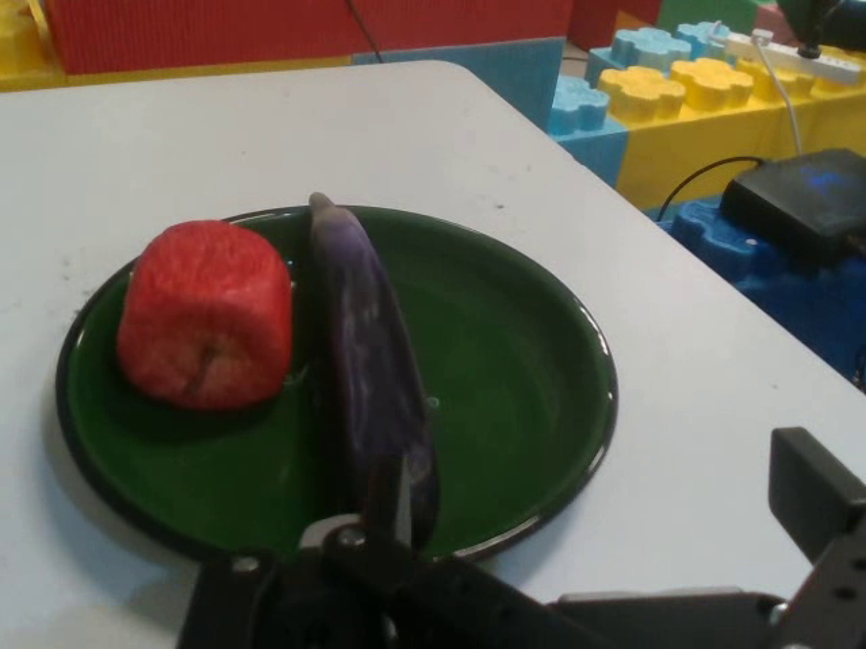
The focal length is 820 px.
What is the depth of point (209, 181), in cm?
49.5
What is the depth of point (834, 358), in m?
1.03
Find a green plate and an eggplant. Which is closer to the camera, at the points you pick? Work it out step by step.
Green plate: at (516, 364), depth ≈ 37.7 cm
Eggplant: at (386, 415), depth ≈ 29.8 cm
Compare the depths: 29.8 < 37.7
Closer: eggplant
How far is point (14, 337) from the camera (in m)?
0.37
